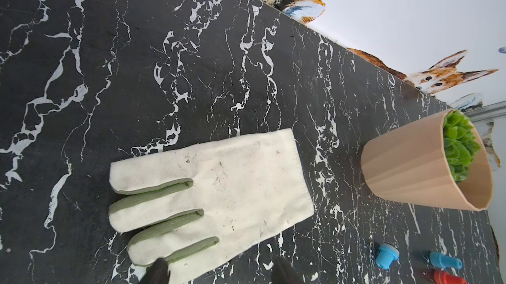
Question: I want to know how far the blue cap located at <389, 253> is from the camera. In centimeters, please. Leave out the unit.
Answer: 34.3

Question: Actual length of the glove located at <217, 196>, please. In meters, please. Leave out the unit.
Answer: 0.250

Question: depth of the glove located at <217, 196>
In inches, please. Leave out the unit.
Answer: 9.9

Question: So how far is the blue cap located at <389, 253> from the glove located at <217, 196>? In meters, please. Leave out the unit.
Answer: 0.315

